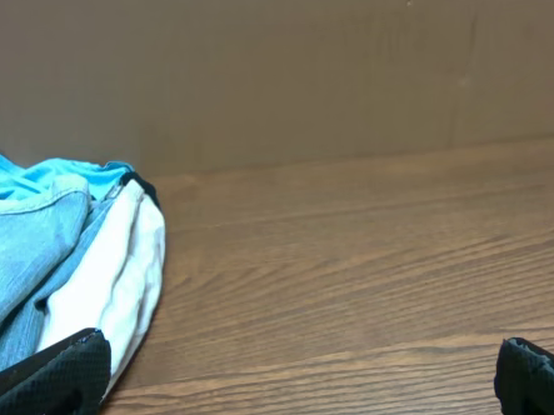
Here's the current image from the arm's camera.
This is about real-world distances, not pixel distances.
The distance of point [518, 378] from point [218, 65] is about 0.525 meters.
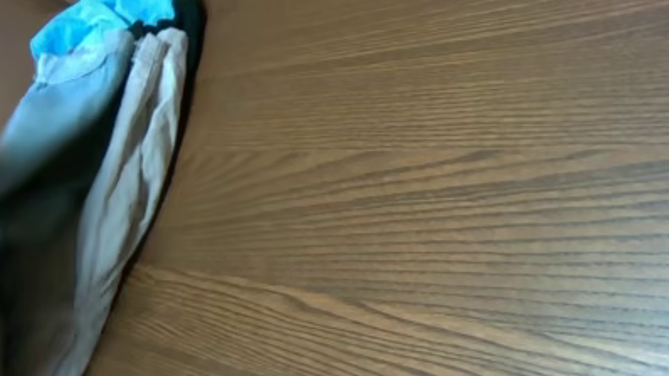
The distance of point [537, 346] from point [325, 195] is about 0.216 meters.
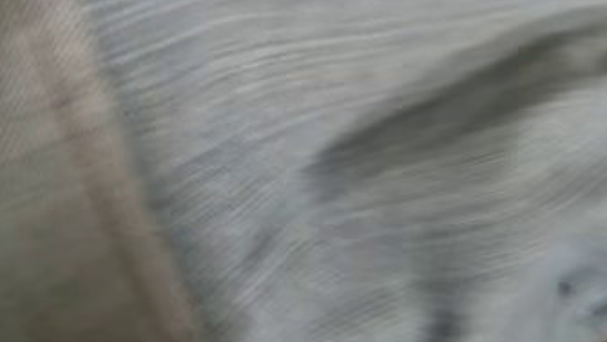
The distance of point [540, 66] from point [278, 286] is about 0.094 meters.
